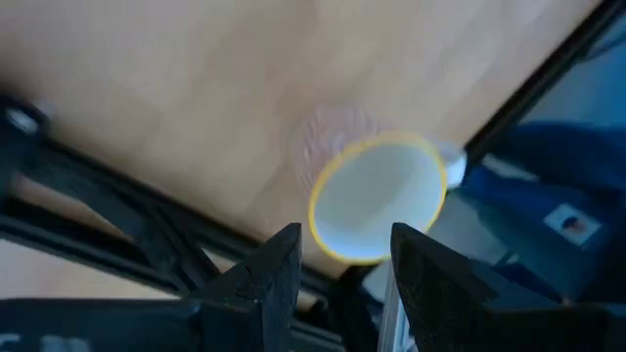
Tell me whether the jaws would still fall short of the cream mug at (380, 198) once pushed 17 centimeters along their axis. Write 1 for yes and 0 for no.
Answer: 0
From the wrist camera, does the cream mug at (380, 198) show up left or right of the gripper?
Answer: For the cream mug at (380, 198), it's right.
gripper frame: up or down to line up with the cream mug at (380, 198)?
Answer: It's down.
